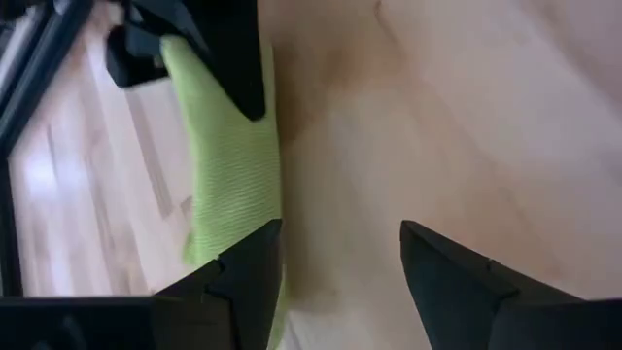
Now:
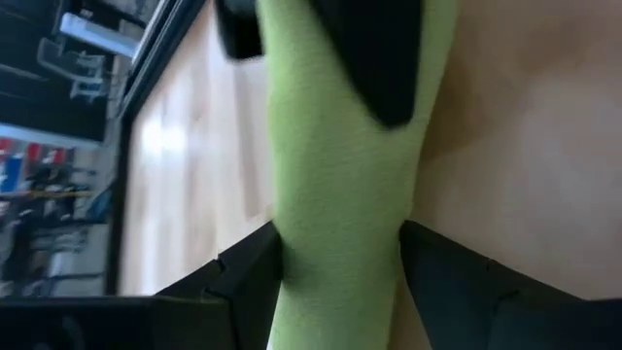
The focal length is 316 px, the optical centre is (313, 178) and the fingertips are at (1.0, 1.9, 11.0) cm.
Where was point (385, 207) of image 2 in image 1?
[267, 175]
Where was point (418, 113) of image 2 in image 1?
[268, 110]
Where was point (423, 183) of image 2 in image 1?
[284, 160]
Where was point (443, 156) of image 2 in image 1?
[290, 141]
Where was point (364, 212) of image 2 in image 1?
[256, 181]
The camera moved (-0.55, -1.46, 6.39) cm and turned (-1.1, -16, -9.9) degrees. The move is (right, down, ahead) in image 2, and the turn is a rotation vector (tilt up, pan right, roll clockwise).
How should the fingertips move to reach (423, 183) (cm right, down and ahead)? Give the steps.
Match in image 1: (284, 160)
Lens distortion: small
Corrected for the turn = (284, 160) rotated by (1.1, 16, 9.9) degrees = (377, 157)
Disparity in x = 377 - 423 = -46 px
Pixels from centre = 377 - 313 = 64 px
Depth = (focal length * move right - pixels from centre * move ahead) / disparity = (316 * (-0.55) - 64 * 6.39) / (-46) = (-173.8 - 408.96) / (-46) = -582.76 / (-46) = 12.7 cm
Right of the camera = (x - centre x) * depth / focal length = (423 - 313) * 12.7 / 316 = 4.4 cm
Down from the camera = (y - centre y) * depth / focal length = (183 - 178) * 12.7 / 316 = 0.2 cm
Offset = (right, down, depth) - fingertips = (4.4, 0.2, 12.7) - (1.0, 1.9, 11.0) = (3.4, -1.7, 1.7) cm
Is that point where the fingertips would close? no
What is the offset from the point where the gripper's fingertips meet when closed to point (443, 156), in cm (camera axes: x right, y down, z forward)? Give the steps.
Match in image 1: (290, 141)
Lens distortion: small
Corrected for the turn = (290, 141) rotated by (1.1, 16, 9.9) degrees = (386, 138)
Disparity in x = 386 - 443 = -57 px
Pixels from centre = 386 - 313 = 73 px
Depth = (focal length * move right - pixels from centre * move ahead) / disparity = (316 * (-0.55) - 73 * 6.39) / (-57) = (-173.8 - 466.47) / (-57) = -640.27 / (-57) = 11.2 cm
Right of the camera = (x - centre x) * depth / focal length = (443 - 313) * 11.2 / 316 = 4.6 cm
Down from the camera = (y - centre y) * depth / focal length = (156 - 178) * 11.2 / 316 = -0.8 cm
Offset = (right, down, depth) - fingertips = (4.6, -0.8, 11.2) - (1.0, 1.9, 11.0) = (3.6, -2.7, 0.2) cm
Is that point where the fingertips would close? no
